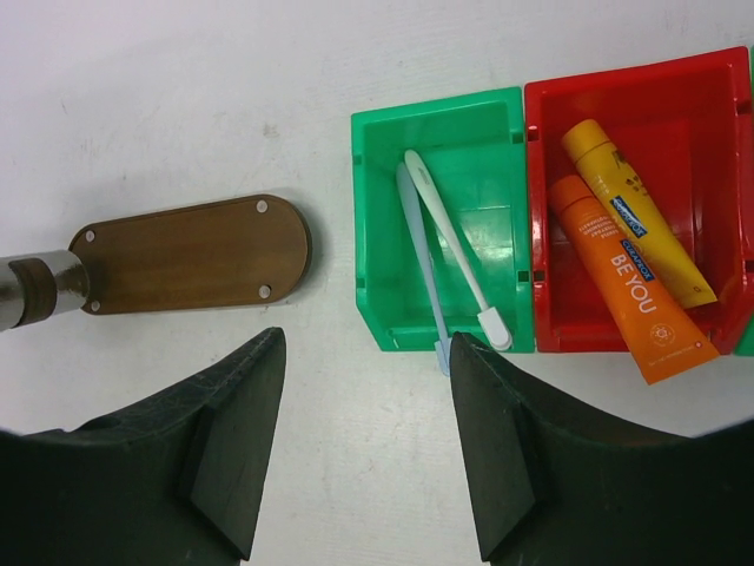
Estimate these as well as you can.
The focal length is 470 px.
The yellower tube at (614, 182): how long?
0.145 m

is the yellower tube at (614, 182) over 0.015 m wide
yes

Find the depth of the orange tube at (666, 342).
0.283 m

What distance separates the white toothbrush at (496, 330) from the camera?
0.312 m

